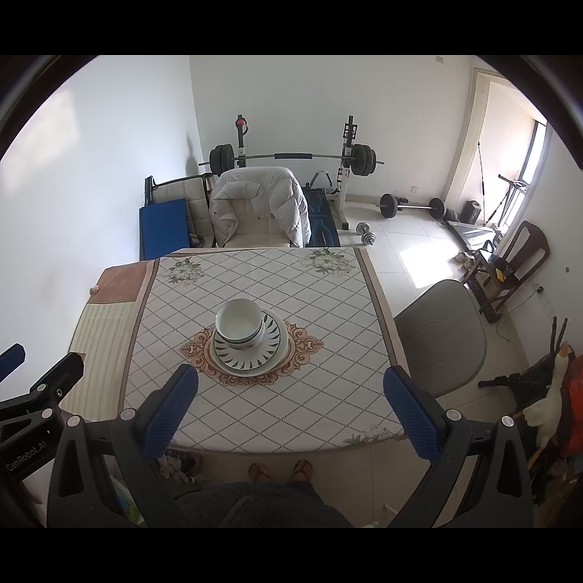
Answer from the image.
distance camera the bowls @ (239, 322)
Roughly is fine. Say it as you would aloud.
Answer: Twenty-one inches.
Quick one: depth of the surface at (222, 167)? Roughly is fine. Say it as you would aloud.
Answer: Sixty-five inches.
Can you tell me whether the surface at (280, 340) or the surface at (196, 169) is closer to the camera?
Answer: The surface at (280, 340).
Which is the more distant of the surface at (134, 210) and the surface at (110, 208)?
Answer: The surface at (134, 210).
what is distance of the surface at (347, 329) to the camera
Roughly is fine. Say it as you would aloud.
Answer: Twenty-five inches.
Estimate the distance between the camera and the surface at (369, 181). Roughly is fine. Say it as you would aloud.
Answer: Eighty-nine inches.
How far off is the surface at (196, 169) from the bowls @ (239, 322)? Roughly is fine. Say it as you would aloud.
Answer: Eighty-two inches.
